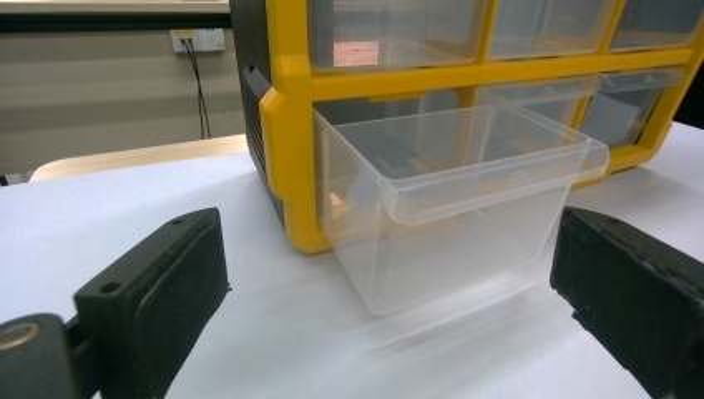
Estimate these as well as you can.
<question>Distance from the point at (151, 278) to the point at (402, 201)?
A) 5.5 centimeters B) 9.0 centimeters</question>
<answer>B</answer>
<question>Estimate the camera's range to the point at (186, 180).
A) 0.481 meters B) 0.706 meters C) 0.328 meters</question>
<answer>C</answer>
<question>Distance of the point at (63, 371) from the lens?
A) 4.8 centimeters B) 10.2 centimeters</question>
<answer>A</answer>
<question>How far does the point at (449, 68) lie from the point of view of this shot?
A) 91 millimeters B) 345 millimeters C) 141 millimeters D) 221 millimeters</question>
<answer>D</answer>
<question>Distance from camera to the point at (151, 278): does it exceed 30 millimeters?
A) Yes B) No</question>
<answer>A</answer>
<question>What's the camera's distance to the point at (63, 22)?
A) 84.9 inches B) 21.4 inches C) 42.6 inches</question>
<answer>C</answer>
